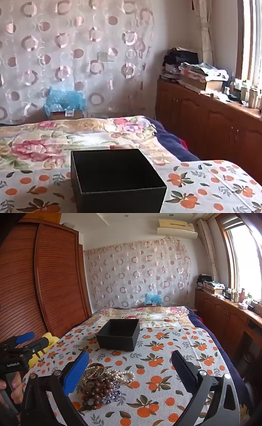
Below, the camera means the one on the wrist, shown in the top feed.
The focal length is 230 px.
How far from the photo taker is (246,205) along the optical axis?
39.1 cm

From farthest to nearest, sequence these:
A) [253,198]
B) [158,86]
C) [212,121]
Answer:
[158,86] → [212,121] → [253,198]

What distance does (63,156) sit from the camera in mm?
1062

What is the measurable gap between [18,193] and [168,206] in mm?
257

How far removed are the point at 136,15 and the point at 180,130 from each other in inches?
46.43

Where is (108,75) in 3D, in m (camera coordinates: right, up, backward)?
(-0.212, 0.301, -2.261)

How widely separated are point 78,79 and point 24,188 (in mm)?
1909

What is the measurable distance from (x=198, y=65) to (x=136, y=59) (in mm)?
630

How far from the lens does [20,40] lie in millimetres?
1862

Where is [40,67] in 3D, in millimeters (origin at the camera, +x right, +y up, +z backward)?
(-801, 380, -2008)

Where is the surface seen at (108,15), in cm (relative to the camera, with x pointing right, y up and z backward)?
(-16.8, 88.6, -212.8)

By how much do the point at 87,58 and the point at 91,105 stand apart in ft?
1.50

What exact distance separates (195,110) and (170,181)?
1.60 m

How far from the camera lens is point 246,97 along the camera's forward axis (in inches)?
70.28

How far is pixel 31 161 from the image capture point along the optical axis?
0.97 meters

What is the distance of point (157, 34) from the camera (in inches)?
93.74

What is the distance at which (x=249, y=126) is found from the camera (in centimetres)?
143.6

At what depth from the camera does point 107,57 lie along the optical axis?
87.46 inches

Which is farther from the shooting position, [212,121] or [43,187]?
[212,121]

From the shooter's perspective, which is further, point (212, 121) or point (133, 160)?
point (212, 121)

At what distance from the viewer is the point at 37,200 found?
327 mm

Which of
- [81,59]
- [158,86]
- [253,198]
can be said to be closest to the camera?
[253,198]

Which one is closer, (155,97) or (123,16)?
(123,16)
